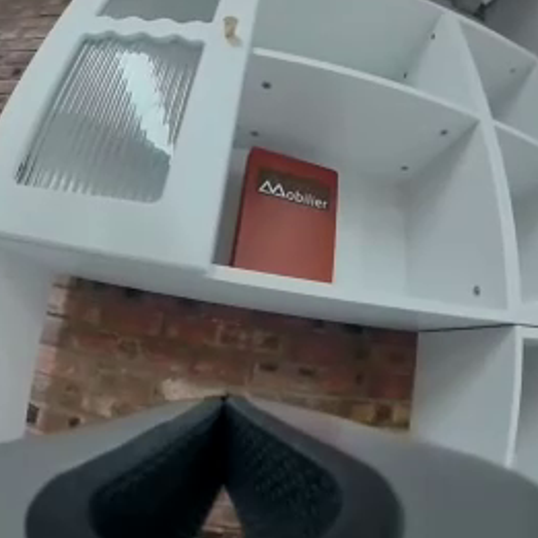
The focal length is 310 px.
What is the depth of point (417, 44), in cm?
58.6
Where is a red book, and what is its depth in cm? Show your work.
Pixel: (285, 217)
Edge pixels: (240, 206), (334, 222)
Apparent size = √((334 - 240)² + (222 - 206)²) = 95 px
Physical size ≈ 16.7 cm
Depth = focal length · physical size / apparent size = 310 · 16.7 / 95 = 54.5 cm
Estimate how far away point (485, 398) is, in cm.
33.6
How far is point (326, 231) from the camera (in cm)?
52.0
